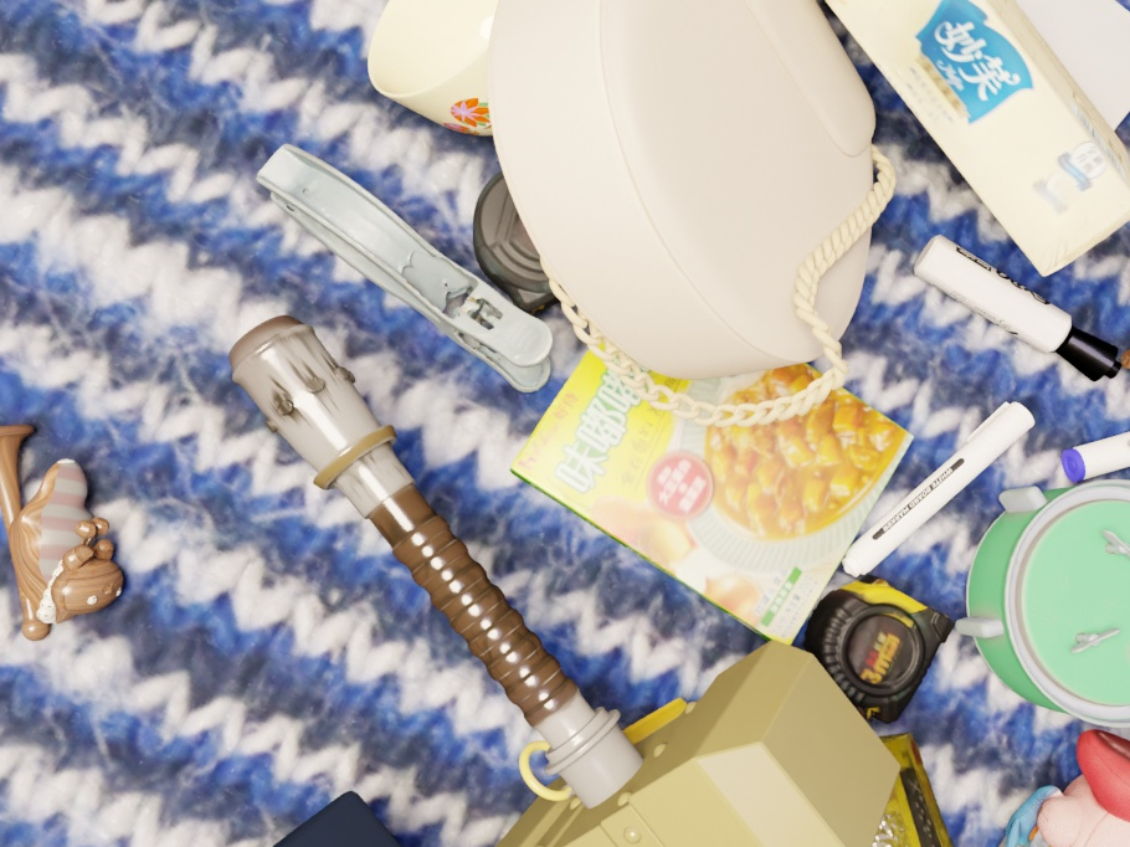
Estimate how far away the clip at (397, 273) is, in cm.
56.6
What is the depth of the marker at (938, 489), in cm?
61.1
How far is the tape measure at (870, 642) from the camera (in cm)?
58.7
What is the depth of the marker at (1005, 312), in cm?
62.5
